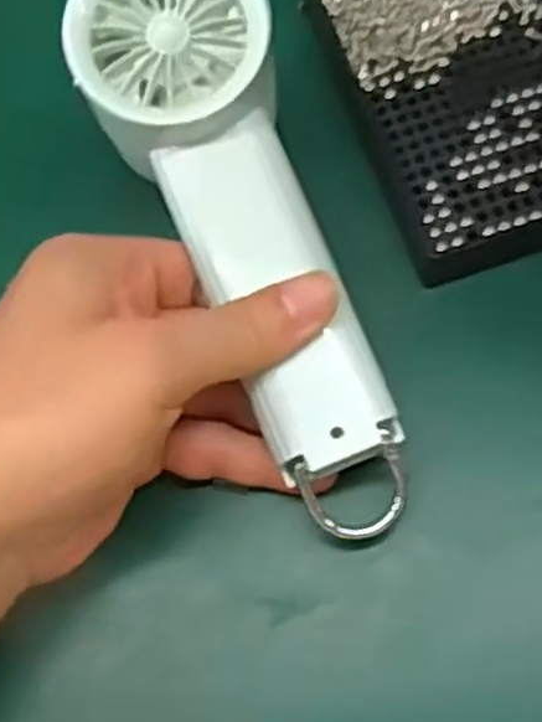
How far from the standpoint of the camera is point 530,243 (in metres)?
0.325

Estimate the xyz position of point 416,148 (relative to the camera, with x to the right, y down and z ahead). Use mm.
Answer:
(54, -79, 334)

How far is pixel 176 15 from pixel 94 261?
83mm

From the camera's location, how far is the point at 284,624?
298 millimetres

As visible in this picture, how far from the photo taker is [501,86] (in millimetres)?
341

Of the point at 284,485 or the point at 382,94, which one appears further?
the point at 382,94

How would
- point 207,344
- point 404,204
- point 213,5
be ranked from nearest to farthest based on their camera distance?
point 207,344, point 213,5, point 404,204

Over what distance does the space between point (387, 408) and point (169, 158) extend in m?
0.104

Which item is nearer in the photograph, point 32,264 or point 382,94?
point 32,264

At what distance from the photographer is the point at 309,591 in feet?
0.979

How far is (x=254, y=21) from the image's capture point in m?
0.280

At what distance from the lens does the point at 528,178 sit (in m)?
0.328

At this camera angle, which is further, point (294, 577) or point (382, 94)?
point (382, 94)

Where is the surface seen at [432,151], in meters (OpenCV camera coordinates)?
(0.059, -0.077, 0.333)

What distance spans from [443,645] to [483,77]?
208mm

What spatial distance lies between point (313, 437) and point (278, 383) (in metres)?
0.019

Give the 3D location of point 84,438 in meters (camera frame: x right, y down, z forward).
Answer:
(-0.048, 0.020, 0.235)

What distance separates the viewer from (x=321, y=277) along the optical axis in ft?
0.894

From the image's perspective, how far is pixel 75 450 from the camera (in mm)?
235

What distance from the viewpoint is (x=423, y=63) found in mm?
344

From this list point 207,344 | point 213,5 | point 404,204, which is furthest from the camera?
point 404,204

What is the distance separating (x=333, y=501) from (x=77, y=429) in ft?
0.337

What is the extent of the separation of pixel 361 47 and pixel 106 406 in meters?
0.187
